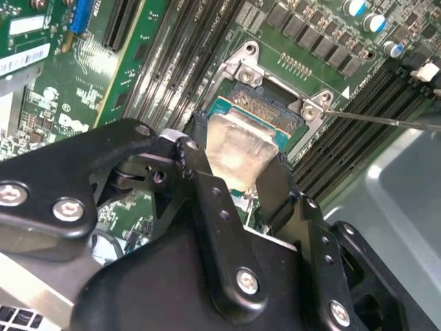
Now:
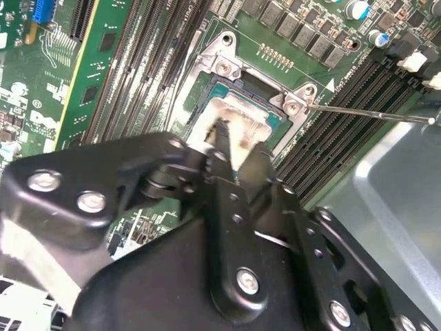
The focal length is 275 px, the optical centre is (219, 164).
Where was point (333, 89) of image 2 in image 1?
[348, 96]
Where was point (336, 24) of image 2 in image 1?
[353, 36]
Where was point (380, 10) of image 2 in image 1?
[395, 23]
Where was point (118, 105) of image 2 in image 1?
[144, 109]
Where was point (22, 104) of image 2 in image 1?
[52, 108]
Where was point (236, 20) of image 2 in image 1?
[260, 31]
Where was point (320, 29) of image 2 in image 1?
[338, 41]
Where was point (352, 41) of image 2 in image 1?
[368, 52]
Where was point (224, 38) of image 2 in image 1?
[248, 47]
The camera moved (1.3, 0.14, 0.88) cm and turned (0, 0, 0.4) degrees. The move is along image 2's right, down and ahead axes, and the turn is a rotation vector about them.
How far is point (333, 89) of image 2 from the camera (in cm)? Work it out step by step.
Same point in image 1: (348, 96)
Lens distortion: small
Without the rotation = (348, 96) rotated by (0, 0, -0.4) degrees = (348, 95)
Disparity in x = 348 - 333 = 15 px
Pixels from centre = 348 - 219 = 129 px
Depth = (focal length · move right - pixels from centre · move ahead) / disparity = (275 · 1.3 - 129 · 0.88) / 15 = (357.5 - 113.52) / 15 = 243.98 / 15 = 16.3 cm
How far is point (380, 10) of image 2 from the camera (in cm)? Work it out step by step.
Same point in image 1: (395, 23)
Lens distortion: small
Without the rotation = (395, 23) rotated by (0, 0, -0.4) degrees = (394, 22)
Disparity in x = 394 - 380 = 14 px
Pixels from centre = 394 - 219 = 175 px
Depth = (focal length · move right - pixels from centre · move ahead) / disparity = (275 · 1.3 - 175 · 0.88) / 14 = (357.5 - 154) / 14 = 203.5 / 14 = 14.5 cm
